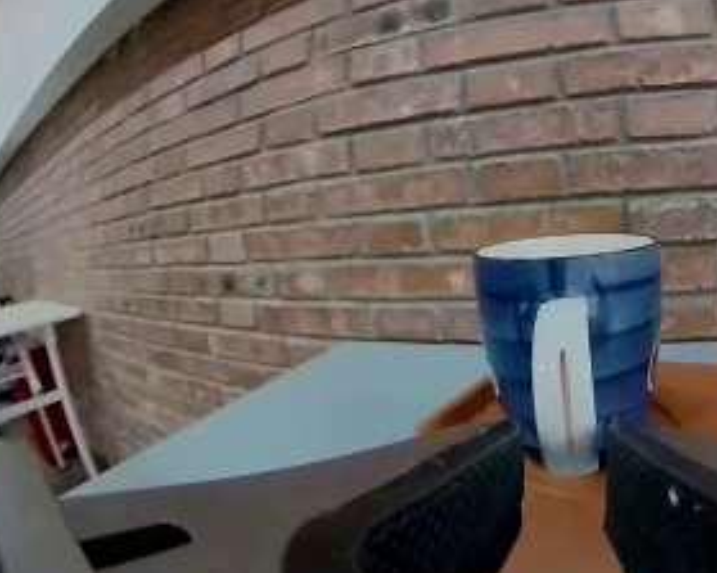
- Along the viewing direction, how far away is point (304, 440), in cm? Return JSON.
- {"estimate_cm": 35}
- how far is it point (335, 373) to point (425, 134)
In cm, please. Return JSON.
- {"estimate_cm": 31}
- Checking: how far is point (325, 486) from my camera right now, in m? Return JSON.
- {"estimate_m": 0.08}
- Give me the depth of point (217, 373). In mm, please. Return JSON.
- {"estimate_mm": 860}
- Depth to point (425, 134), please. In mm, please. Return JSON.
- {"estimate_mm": 464}
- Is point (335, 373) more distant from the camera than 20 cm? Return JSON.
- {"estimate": true}
